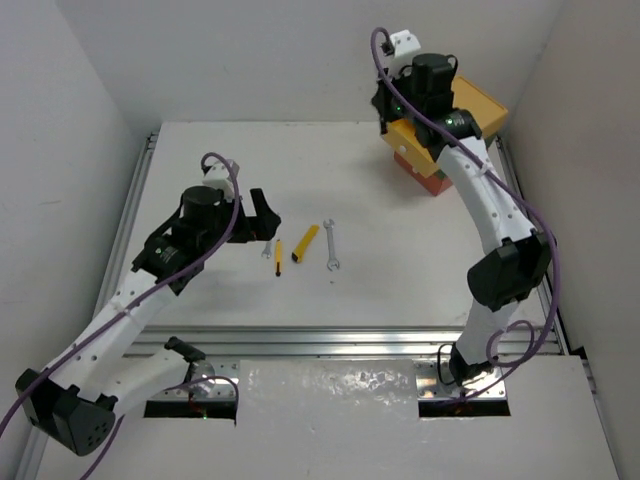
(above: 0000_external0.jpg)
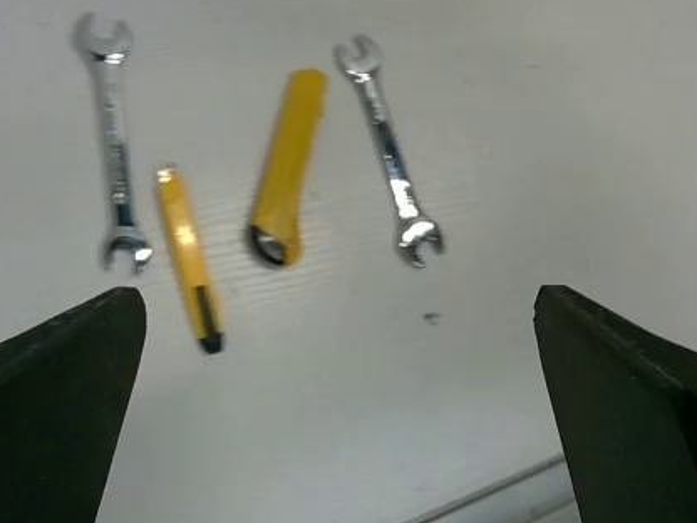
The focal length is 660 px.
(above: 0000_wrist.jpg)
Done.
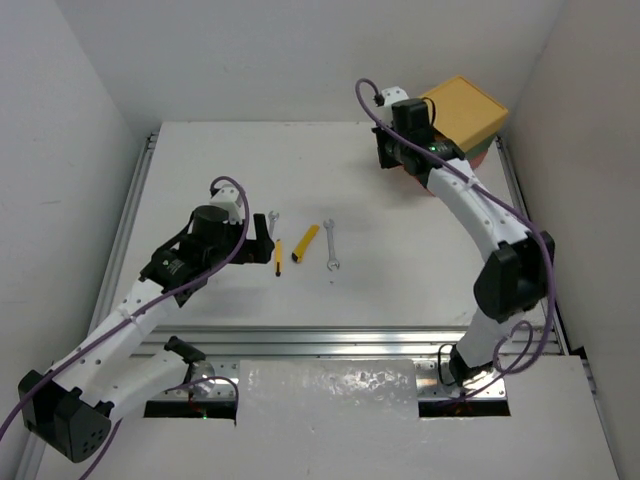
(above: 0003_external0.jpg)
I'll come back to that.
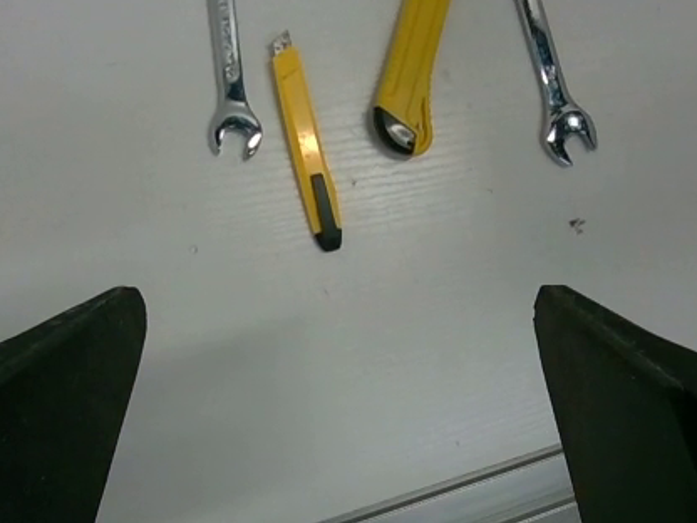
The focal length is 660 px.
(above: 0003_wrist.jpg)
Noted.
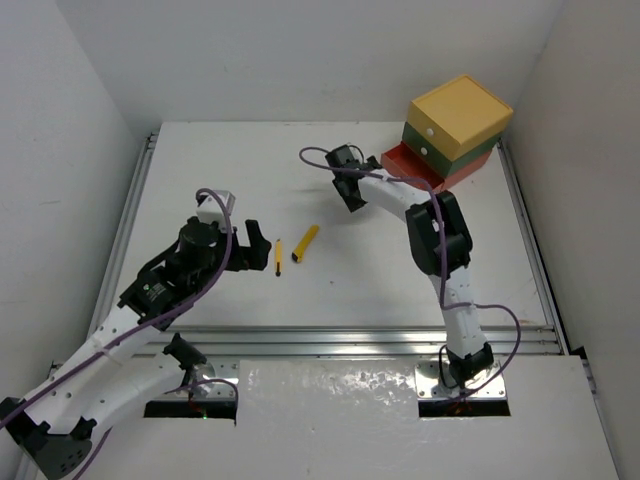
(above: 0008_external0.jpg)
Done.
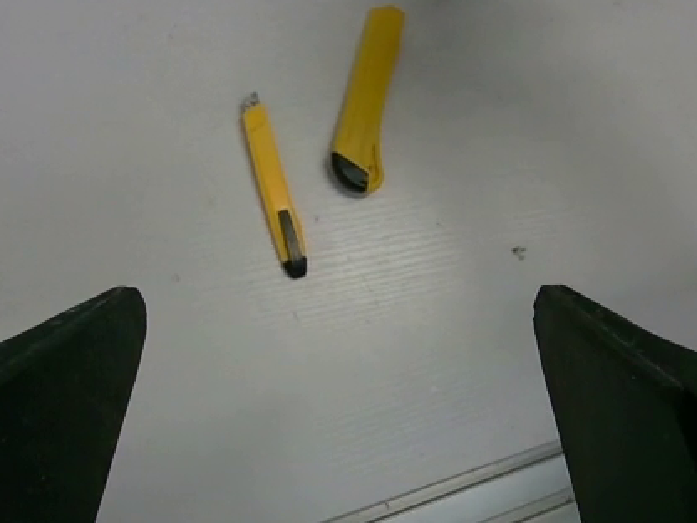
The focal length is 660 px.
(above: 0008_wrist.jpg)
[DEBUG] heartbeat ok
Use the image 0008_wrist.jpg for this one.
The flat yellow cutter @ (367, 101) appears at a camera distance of 39 cm.
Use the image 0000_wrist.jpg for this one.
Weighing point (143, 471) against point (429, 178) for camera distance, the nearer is point (143, 471).
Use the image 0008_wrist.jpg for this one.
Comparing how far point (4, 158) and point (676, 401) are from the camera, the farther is point (4, 158).
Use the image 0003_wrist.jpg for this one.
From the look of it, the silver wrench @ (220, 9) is 31 cm from the camera.
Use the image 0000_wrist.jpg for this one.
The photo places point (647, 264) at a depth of 49 cm.
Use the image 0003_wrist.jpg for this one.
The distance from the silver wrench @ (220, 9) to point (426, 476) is 25 cm.
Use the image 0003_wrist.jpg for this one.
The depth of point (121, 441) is 30 cm.
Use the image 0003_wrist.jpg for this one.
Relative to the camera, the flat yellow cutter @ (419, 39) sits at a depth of 32 cm.
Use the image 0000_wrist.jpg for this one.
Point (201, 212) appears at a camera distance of 37 cm.
